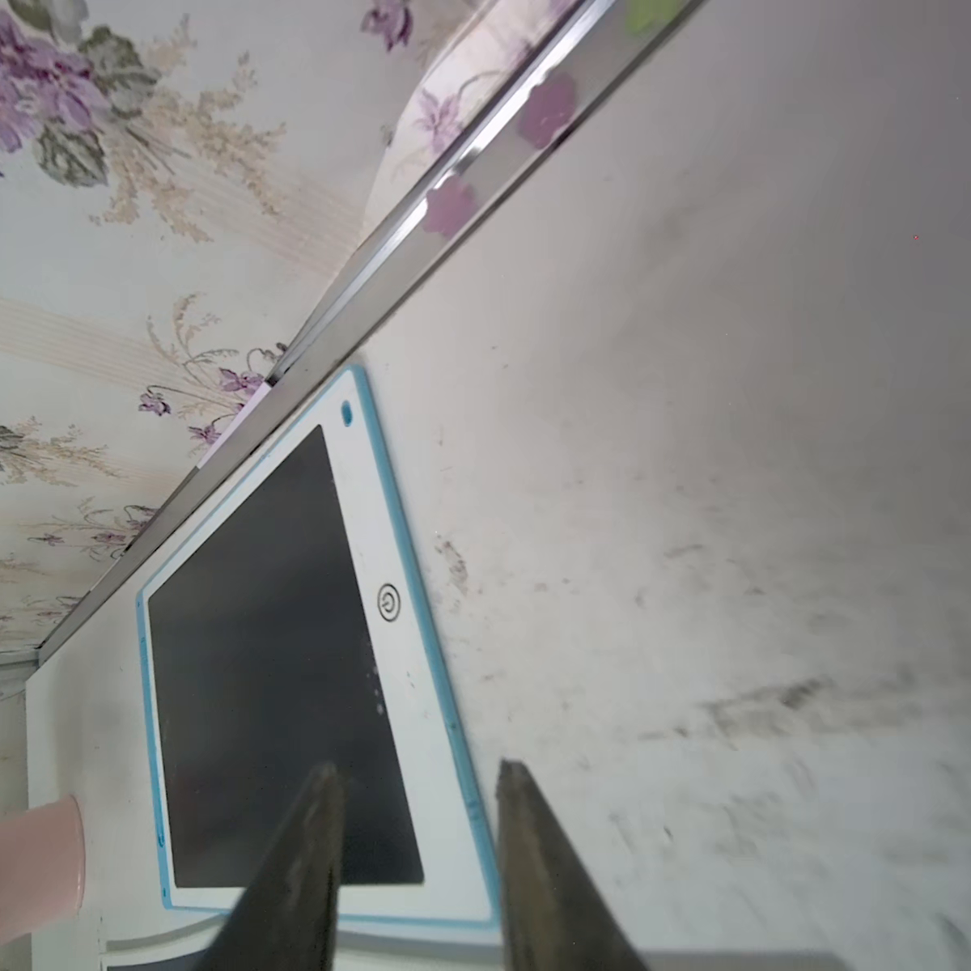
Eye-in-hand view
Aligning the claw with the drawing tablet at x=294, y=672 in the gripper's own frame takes 5.4 cm left and 9.7 cm down.
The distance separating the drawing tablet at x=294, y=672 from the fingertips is 16.7 cm.
